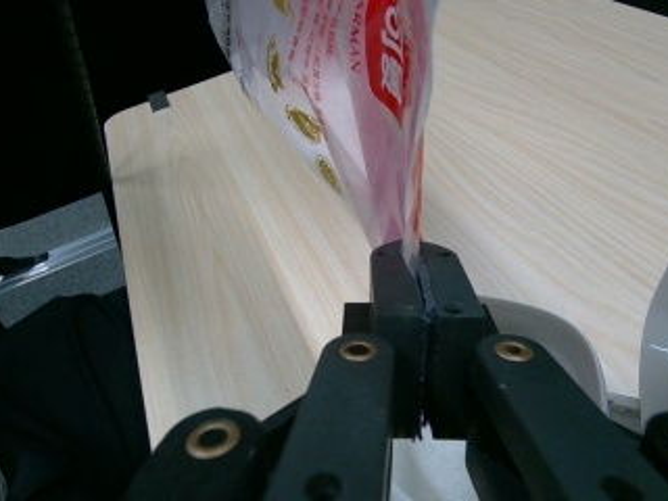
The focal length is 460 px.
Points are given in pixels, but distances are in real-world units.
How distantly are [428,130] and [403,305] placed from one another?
0.353 meters

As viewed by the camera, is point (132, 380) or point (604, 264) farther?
point (132, 380)

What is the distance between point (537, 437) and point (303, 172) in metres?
0.362

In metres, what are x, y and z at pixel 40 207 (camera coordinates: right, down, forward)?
(-0.780, -0.115, 1.274)

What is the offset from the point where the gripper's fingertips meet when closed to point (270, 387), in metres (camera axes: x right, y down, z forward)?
(-0.054, 0.072, 0.154)

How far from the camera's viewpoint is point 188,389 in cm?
27.6

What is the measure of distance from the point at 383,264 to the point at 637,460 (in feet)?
0.201

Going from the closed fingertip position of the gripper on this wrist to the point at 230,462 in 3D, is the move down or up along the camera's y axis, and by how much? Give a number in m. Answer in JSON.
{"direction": "down", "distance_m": 0.018}

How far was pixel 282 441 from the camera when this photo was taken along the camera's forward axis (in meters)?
0.068

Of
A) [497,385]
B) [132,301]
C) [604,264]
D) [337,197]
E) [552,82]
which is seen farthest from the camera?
[552,82]

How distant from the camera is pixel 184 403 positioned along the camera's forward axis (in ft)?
0.885

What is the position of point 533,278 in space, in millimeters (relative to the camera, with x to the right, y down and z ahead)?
(125, 18, 275)

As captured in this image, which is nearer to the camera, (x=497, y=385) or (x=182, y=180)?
(x=497, y=385)

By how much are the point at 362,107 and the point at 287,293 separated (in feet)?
0.707

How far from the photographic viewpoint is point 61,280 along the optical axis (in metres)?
1.298

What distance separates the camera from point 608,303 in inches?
9.91

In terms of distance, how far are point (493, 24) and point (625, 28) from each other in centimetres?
14.3

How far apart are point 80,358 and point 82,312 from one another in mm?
59

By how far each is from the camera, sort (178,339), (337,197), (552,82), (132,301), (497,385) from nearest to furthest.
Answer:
(497,385) < (178,339) < (132,301) < (337,197) < (552,82)

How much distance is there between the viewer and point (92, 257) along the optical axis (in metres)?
1.338

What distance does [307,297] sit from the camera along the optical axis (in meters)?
0.304

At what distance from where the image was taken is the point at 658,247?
0.270m

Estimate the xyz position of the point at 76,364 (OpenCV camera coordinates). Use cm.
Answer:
(-21.5, 9.6, 39.8)

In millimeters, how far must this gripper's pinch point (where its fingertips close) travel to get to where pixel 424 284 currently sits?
19

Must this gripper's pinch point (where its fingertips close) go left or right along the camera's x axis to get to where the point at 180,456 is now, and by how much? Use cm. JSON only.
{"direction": "left", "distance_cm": 3.6}

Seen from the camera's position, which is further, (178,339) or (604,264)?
(178,339)

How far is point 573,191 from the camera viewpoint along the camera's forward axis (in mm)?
318
